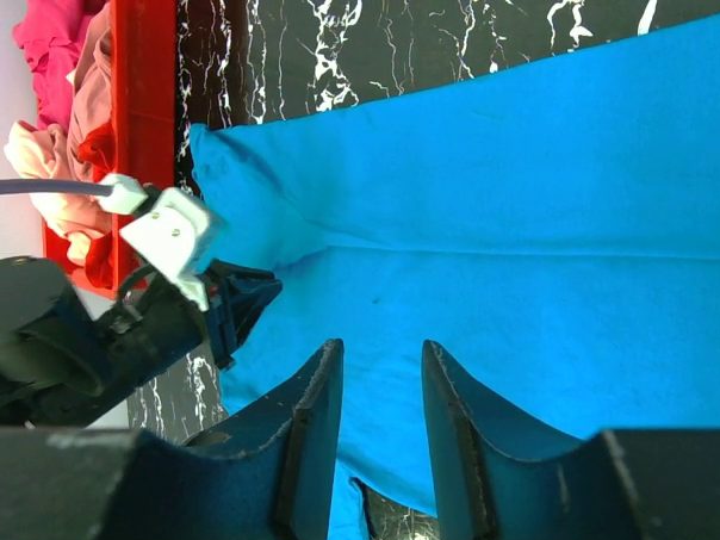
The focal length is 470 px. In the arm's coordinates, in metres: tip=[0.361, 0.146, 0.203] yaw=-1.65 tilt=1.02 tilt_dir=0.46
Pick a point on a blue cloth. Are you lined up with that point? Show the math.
Blue cloth: at (550, 217)
Where the gripper would land, going straight down: (575, 309)
Error right in the picture ≈ -0.016 m
Error up in the picture ≈ 0.059 m
Picture right, in the arm's axes = (cos(yaw), sin(yaw)) = (cos(-1.65), sin(-1.65)) = (-0.079, -0.997)
Picture up, in the arm's axes = (-sin(yaw), cos(yaw)) = (0.997, -0.079)
Move = error right · picture right + error up · picture up = -0.016 · (-0.079, -0.997) + 0.059 · (0.997, -0.079) = (0.060, 0.011) m
New position = tip + move = (0.361, 0.146) + (0.060, 0.011) = (0.421, 0.157) m
Distance to move = √(0.060² + 0.011²) = 0.061 m
Lined up (within 0.02 m)? 0.061 ≥ 0.02, so no
